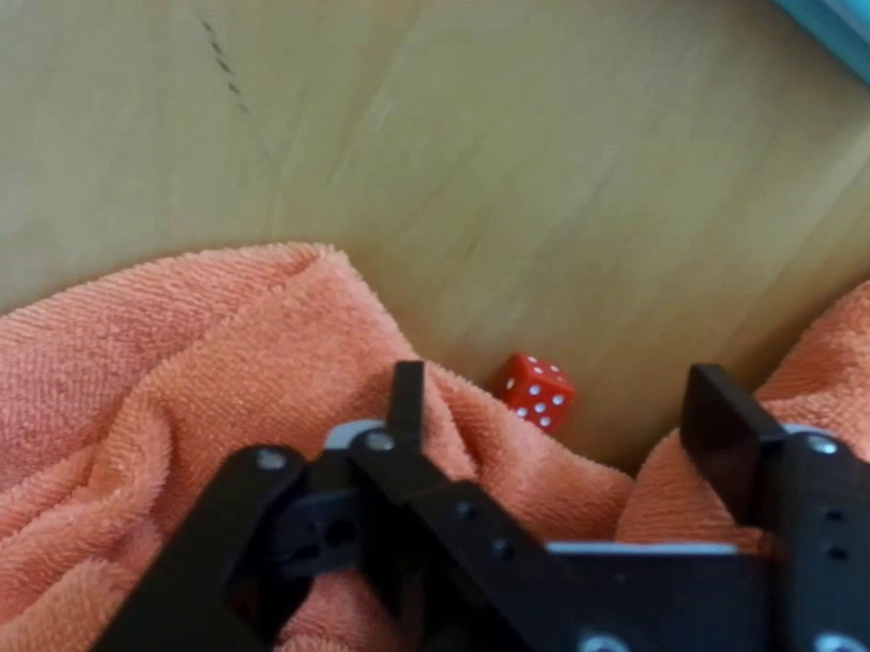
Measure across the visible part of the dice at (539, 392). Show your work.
Actual span ≈ 2.1 cm
Opposite edges: (502, 370), (567, 408)
Apparent span = √((567 - 502)² + (408 - 370)²) = 75 px
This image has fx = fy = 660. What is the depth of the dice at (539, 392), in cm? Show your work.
Distance from the camera = focal length × actual span / apparent span = 660 × 2.1 / 75 = 18.5 cm
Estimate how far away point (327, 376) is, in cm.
16.2
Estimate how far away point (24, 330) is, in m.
0.167
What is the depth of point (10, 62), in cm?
15.3
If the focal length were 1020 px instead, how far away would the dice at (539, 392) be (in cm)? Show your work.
Distance from the camera = focal length × actual span / apparent span = 1020 × 2.1 / 75 = 28.6 cm
